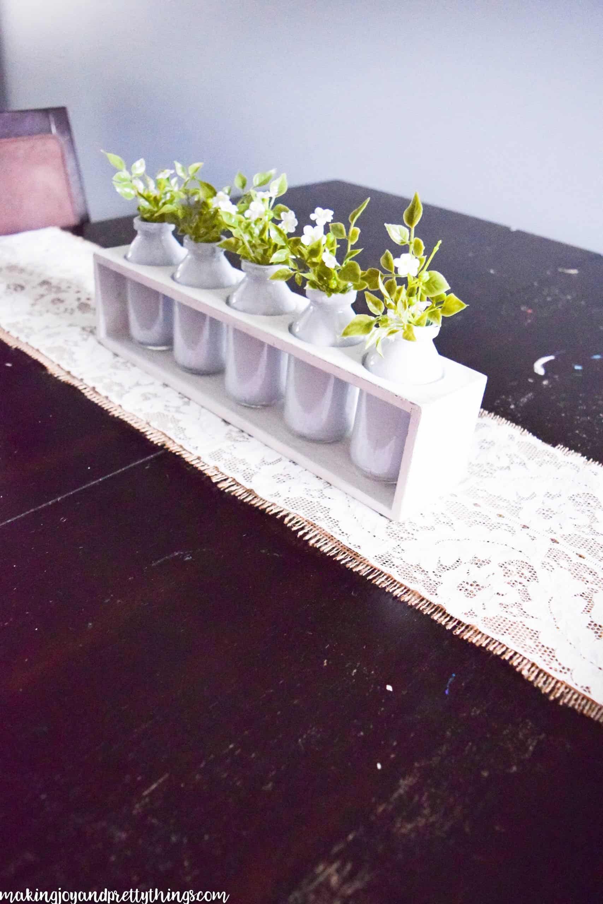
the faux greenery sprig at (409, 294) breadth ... 0.084 m
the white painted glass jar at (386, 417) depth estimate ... 0.882 m
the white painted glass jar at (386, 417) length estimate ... 0.125 m
